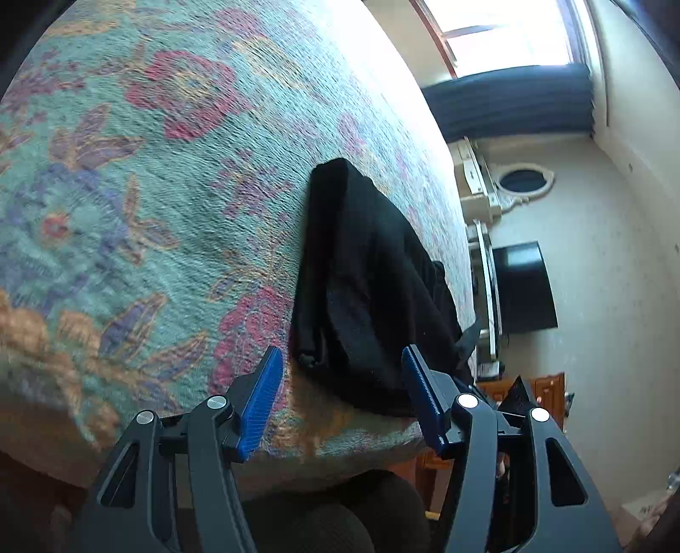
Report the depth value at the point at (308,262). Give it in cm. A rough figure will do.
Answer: Around 16 centimetres
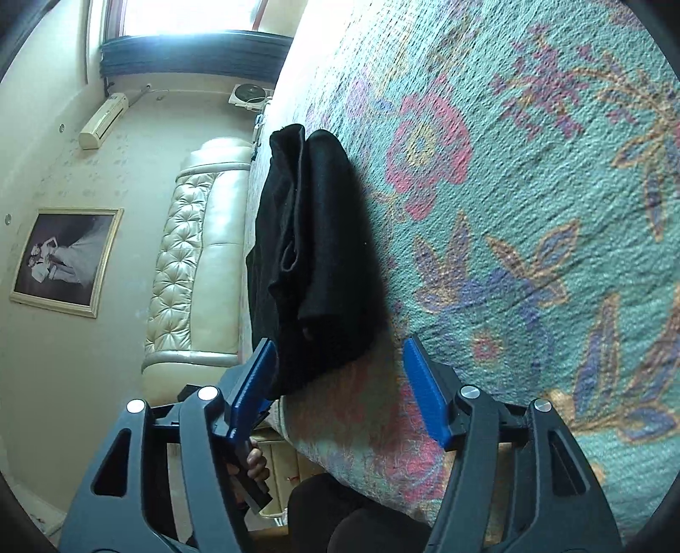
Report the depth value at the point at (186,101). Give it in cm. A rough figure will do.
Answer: Around 217 centimetres
